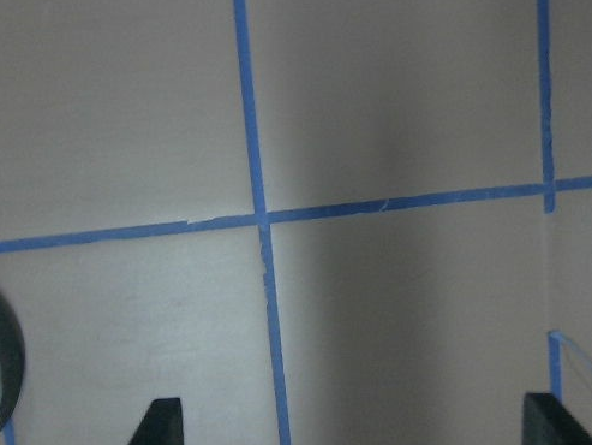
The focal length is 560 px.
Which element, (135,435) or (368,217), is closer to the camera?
(135,435)

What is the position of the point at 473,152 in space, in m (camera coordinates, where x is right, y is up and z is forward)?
(0.148, 0.059, 0.461)

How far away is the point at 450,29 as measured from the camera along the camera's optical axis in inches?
17.62

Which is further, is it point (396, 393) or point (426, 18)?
point (396, 393)

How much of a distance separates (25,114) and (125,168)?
9.2 centimetres

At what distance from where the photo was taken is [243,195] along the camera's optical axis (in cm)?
46.8

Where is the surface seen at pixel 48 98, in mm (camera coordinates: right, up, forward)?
(-204, 103, 460)

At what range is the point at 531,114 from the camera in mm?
456

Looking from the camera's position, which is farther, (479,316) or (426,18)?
(479,316)

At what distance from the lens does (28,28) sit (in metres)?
0.452

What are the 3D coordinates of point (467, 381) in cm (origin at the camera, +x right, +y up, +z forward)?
(15.0, -13.9, 48.7)

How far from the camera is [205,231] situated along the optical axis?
473 mm

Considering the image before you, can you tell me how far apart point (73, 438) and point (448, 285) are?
35.4 centimetres

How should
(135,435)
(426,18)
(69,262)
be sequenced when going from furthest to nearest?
(69,262)
(426,18)
(135,435)

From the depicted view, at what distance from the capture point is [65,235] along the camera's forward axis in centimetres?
47.5

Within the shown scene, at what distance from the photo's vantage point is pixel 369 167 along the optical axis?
464mm

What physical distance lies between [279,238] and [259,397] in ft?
0.464

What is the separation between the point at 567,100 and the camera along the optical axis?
45.4 cm

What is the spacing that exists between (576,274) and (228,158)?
312mm

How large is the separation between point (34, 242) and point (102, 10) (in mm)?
201

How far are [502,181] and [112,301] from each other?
13.64 inches

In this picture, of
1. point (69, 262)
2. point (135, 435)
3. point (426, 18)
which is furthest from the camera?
point (69, 262)

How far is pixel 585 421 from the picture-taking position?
49.1 centimetres
